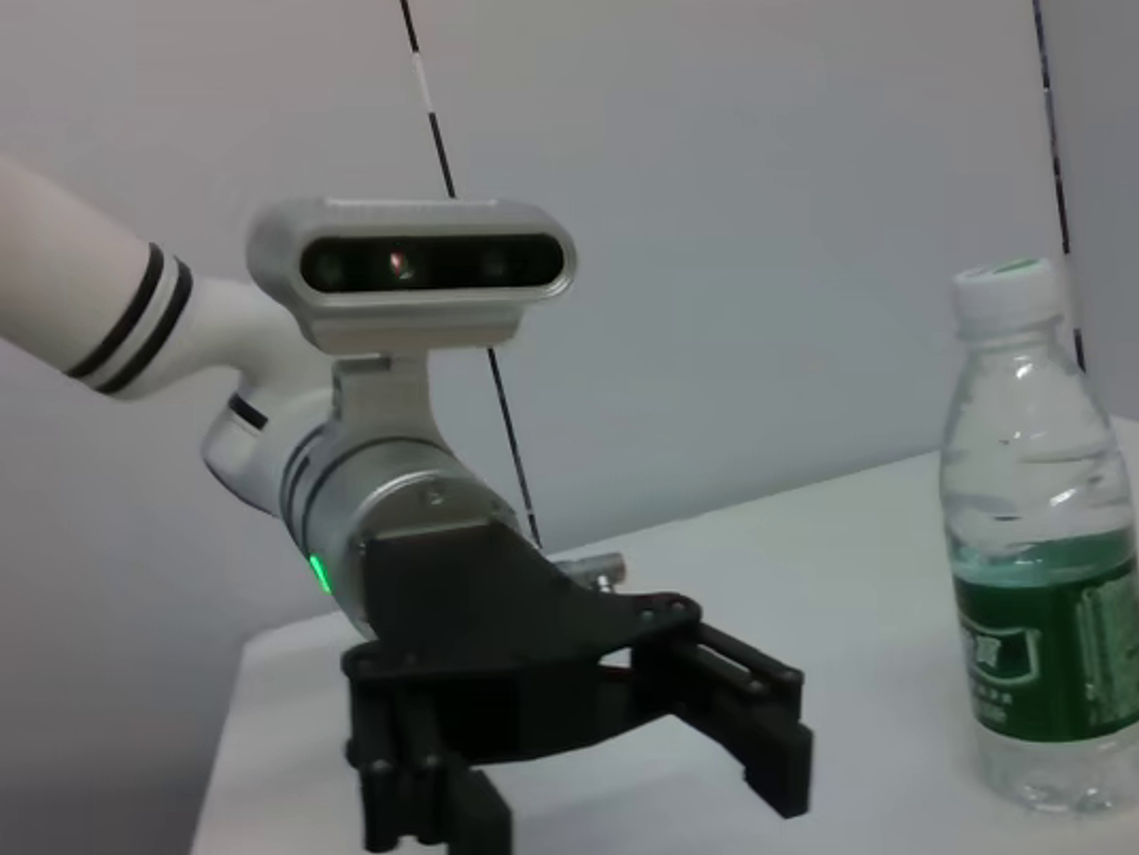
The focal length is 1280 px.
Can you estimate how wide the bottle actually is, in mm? The breadth of the bottle is about 57 millimetres.
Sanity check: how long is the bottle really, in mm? The real-world length of the bottle comes to approximately 177 millimetres.
